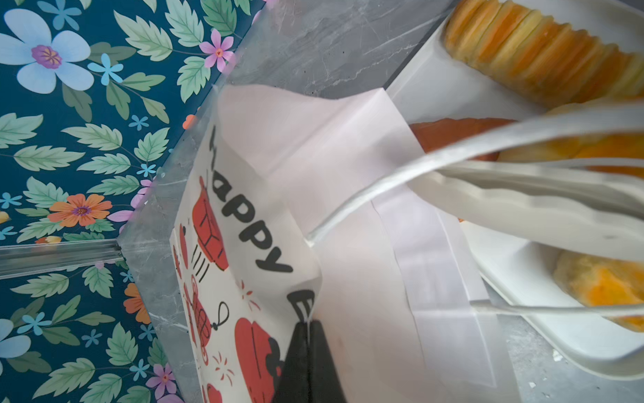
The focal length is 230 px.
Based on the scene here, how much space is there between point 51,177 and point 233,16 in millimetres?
373

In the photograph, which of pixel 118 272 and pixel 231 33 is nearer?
pixel 231 33

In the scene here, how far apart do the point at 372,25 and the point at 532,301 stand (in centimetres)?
32.6

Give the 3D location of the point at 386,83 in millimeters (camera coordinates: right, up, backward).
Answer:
(77, 132, -284)

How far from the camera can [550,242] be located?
10.2 centimetres

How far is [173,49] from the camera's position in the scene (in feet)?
1.115

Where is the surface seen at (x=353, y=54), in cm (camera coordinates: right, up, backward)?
(3.9, 17.6, -30.2)

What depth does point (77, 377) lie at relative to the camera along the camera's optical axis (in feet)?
1.199

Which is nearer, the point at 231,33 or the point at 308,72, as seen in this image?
the point at 308,72

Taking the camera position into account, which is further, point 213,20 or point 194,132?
point 194,132

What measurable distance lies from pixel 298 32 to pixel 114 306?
606mm

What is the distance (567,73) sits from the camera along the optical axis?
0.658 ft

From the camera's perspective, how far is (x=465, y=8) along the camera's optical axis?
9.09 inches

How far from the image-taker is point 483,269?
0.237 m

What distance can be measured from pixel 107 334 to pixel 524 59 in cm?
72.4

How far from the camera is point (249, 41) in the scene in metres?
0.377

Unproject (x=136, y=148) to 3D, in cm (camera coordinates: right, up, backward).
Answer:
(-33.3, 9.0, -40.2)

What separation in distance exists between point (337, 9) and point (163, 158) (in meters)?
0.399

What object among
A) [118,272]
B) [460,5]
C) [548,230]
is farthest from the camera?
[118,272]

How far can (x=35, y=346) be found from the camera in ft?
1.152

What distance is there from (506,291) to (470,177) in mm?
183

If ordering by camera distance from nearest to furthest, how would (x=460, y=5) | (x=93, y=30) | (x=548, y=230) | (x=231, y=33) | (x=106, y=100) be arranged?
(x=548, y=230), (x=460, y=5), (x=93, y=30), (x=106, y=100), (x=231, y=33)

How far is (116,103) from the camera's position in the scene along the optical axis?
0.338m
